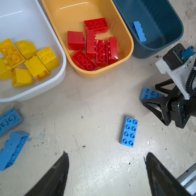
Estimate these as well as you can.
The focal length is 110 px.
* **gripper translation to the white tub seen at (7, 20):** 0.260 m to the left, 0.122 m up, 0.270 m forward.
* **gripper-frame up/down to the yellow-orange tub seen at (75, 15):** 0.138 m up.
* **the teal tub seen at (160, 16) lateral offset from the gripper axis:** 0.174 m to the right.
* **the yellow-orange tub seen at (75, 15) horizontal side vs hand:** Left.
* **sensor-to-teal tub seen at (160, 16) distance:** 0.369 m.
